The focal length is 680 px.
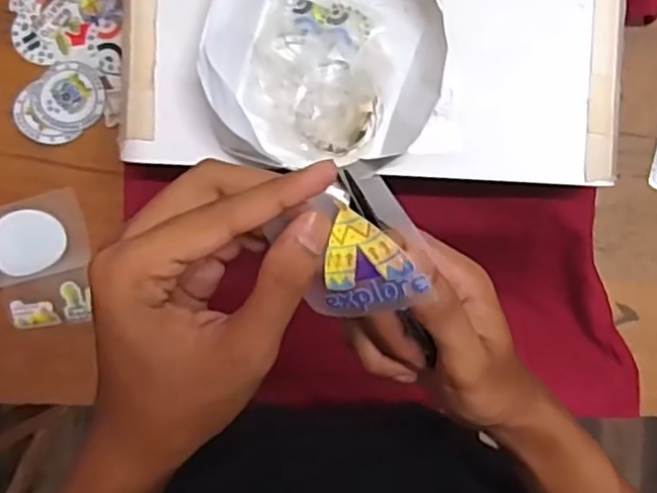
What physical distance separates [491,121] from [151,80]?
10.71 inches

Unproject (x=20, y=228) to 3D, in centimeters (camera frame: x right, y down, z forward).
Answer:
(-29.3, -1.7, 70.4)

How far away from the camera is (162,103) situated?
1.813 ft

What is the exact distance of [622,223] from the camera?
703 mm

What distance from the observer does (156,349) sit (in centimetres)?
27.5

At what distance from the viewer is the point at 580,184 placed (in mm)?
541

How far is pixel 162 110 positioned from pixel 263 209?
0.311m

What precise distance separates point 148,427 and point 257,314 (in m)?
0.066

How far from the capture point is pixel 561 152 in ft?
1.789

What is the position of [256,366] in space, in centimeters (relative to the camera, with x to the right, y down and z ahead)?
(-2.7, 4.9, 27.7)

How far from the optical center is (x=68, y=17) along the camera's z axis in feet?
2.329

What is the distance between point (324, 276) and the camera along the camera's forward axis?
0.992 feet

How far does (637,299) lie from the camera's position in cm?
70.2

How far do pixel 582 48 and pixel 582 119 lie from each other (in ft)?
0.191

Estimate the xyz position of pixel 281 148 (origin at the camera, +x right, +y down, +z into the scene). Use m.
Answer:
(-0.033, -0.076, 0.541)

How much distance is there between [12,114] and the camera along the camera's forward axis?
2.324 ft
